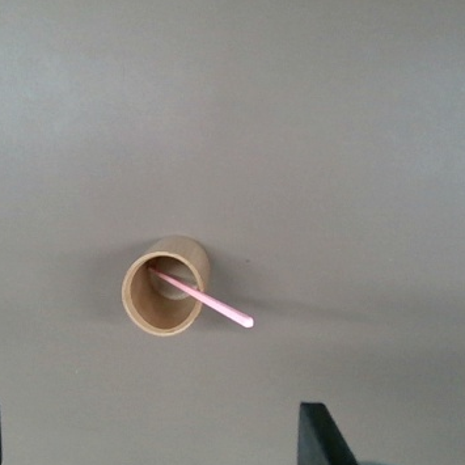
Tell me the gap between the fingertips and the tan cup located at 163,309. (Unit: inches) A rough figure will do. Roughly 15 inches.
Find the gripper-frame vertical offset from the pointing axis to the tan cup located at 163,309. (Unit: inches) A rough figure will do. Down 3 inches.
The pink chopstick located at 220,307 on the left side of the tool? No.
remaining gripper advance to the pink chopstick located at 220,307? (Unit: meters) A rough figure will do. Roughly 0.28 meters.
